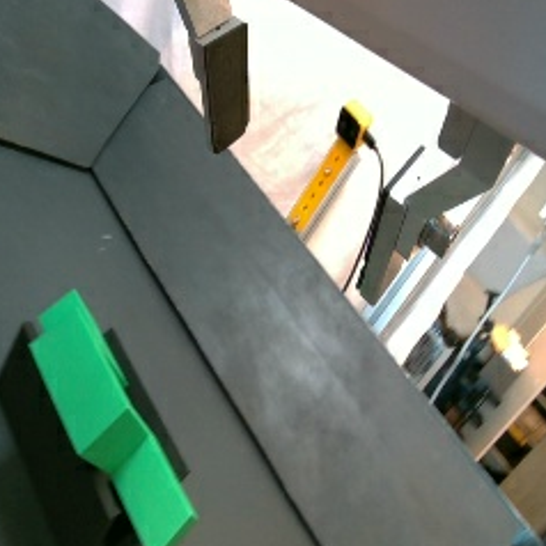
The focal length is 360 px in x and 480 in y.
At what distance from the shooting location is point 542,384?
3.451 metres

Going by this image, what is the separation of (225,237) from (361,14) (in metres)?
0.470

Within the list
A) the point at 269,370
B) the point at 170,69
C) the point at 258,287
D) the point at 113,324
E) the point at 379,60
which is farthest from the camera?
the point at 170,69

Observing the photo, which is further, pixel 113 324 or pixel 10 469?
pixel 113 324

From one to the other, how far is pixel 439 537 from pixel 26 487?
412 mm

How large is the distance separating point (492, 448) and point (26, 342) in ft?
14.205

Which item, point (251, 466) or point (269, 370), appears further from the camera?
point (269, 370)

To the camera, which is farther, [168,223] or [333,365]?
[168,223]

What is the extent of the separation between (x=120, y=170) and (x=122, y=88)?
119 millimetres

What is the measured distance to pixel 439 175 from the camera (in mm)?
96

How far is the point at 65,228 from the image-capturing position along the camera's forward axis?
426 millimetres

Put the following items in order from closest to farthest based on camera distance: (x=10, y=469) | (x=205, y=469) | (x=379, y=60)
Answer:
(x=10, y=469) < (x=205, y=469) < (x=379, y=60)

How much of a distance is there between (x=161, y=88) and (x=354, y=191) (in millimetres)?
373

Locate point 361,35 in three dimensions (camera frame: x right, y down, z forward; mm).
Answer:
(19, -38, 75)

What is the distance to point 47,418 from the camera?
0.230 m

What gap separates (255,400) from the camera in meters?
0.443

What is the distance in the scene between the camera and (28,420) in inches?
9.35

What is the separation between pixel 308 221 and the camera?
59.6 cm

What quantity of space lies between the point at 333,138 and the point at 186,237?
288 millimetres

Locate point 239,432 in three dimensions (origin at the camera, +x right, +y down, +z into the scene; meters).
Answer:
(-0.039, 0.141, 0.423)

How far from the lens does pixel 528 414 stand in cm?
360.4

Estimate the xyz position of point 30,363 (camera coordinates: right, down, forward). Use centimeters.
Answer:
(-16.2, 4.6, 23.8)

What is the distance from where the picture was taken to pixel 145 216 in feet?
1.736
